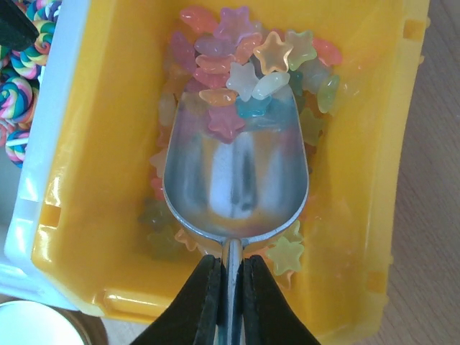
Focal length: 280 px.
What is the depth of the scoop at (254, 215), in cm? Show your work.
Physical size ≈ 4.4 cm
Opposite edges: (179, 221), (300, 212)
Size in pixels = √((300 - 179)² + (221 - 212)²) = 121 px
Distance = focal length × physical size / size in pixels = 280 × 4.4 / 121 = 10.2 cm
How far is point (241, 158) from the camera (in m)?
0.122
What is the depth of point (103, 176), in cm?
11.5
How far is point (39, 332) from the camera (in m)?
0.171
